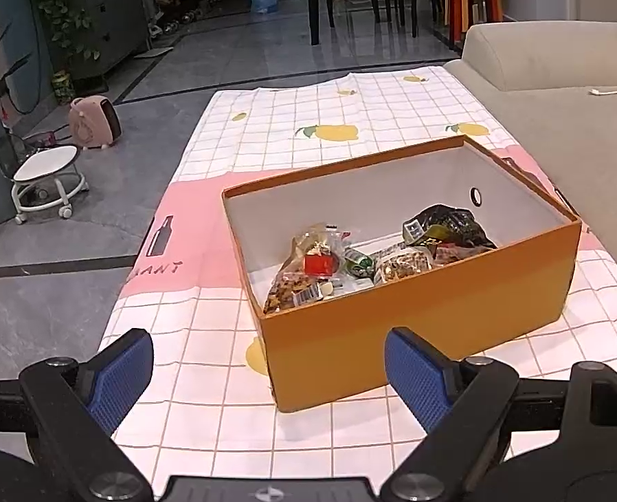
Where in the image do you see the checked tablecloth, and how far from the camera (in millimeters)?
(335, 114), 976 millimeters

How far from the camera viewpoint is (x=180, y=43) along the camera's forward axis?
12.630 feet

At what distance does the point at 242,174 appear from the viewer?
80.3 centimetres

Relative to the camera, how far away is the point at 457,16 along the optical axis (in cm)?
262.9

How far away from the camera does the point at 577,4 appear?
2.233 meters

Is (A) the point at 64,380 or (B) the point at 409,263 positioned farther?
(B) the point at 409,263

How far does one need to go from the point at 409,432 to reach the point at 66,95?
3101 millimetres

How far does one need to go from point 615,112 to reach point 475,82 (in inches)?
14.04

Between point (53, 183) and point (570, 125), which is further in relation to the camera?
point (53, 183)

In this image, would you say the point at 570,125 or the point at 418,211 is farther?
the point at 570,125

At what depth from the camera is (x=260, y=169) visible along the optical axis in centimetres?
81.5

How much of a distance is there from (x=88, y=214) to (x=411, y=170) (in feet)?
4.388

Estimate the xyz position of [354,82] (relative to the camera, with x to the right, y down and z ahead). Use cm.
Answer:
(10.8, -38.1, 112.4)

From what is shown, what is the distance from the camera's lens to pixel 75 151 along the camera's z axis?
162.2cm

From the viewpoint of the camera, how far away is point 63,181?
1647 mm

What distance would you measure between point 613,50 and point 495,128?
1.838 ft

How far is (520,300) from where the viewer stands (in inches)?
16.86

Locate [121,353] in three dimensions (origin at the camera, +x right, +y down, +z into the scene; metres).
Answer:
(-0.044, 0.025, 0.115)
